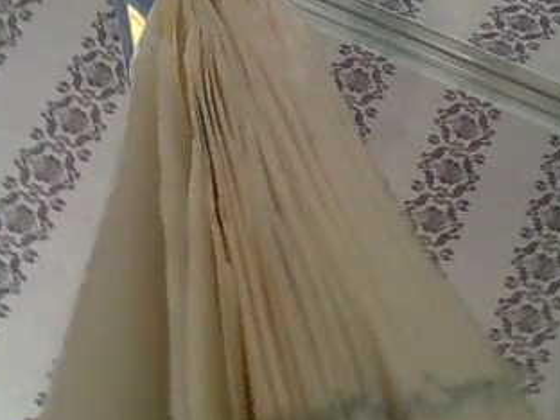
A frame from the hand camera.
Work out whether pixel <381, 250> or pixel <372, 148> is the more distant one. pixel <372, 148>
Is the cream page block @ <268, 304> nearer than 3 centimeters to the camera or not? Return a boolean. false
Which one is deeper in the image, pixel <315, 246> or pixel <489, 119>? pixel <489, 119>
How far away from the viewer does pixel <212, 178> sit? 7.9 centimeters
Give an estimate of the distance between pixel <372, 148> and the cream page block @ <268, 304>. 74.4 centimeters
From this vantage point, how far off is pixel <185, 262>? 7.4 centimeters
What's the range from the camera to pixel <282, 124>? 8.3 centimeters
